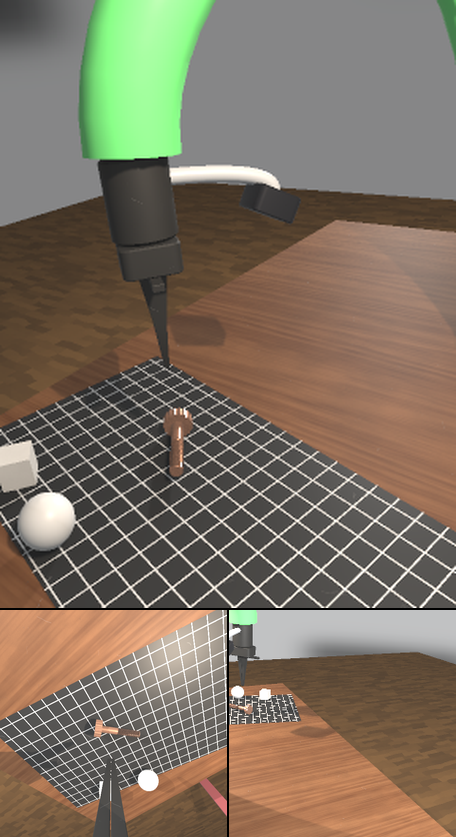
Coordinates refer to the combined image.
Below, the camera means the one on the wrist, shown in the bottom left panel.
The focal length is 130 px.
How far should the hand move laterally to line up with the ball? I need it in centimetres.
7 cm right
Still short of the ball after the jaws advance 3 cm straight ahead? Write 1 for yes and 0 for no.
1
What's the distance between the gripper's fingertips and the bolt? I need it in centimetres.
Approx. 7 cm
